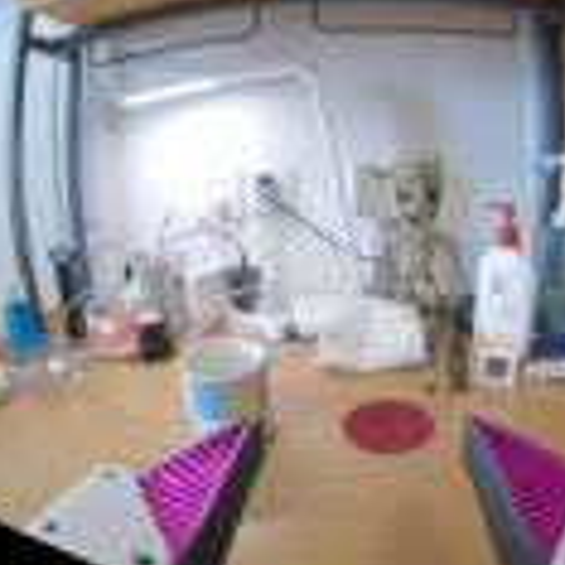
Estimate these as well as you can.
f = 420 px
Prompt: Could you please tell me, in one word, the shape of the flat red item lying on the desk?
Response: Round

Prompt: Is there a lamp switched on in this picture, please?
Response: Yes, a lamp is shining near the wall.

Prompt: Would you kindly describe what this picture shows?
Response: A gripper with purple ribbed fingers faces a wooden desk holding a cup, a red coaster, a humanoid figure, bottles, a lit lamp and a clutter of cables.

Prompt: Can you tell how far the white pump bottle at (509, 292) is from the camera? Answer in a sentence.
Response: The white pump bottle at (509, 292) is at a depth of 44.0 cm.

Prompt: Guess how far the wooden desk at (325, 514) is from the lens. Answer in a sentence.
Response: The wooden desk at (325, 514) has a depth from the camera of 29.0 cm.

